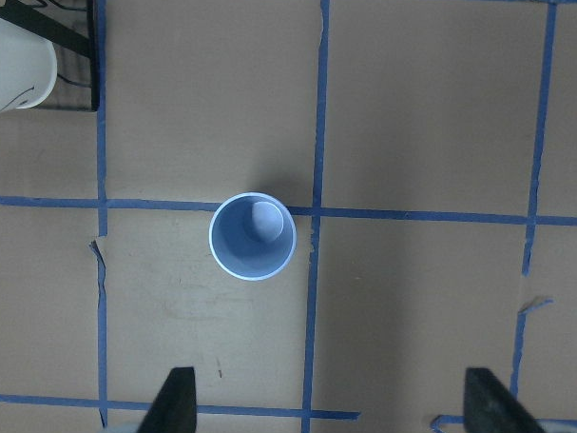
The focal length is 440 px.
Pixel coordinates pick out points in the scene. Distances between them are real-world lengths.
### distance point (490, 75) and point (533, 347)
31.3 cm

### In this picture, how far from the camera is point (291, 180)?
49.3 cm

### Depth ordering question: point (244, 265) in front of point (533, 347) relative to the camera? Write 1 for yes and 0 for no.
1

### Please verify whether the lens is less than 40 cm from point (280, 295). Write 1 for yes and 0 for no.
0

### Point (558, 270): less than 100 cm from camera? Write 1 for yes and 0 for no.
1

